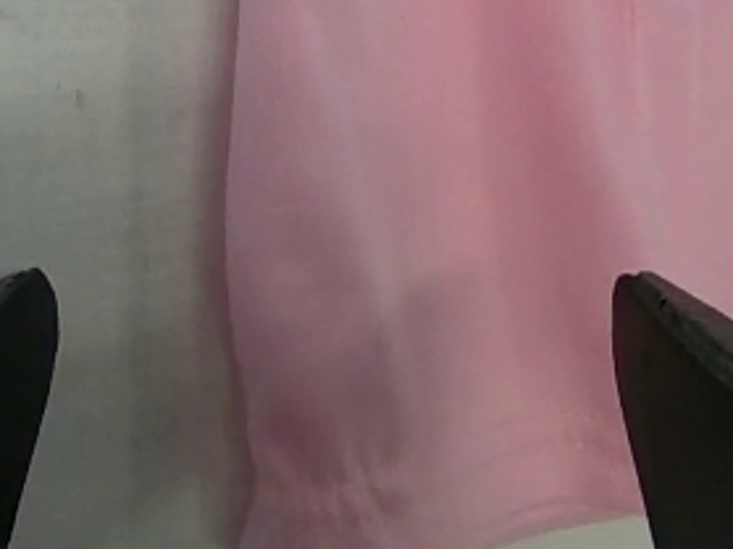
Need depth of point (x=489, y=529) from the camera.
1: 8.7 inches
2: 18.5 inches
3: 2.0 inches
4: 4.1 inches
1
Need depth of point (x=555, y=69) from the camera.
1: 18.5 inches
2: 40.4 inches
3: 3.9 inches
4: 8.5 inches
4
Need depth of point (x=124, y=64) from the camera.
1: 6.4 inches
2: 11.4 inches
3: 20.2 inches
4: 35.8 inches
1
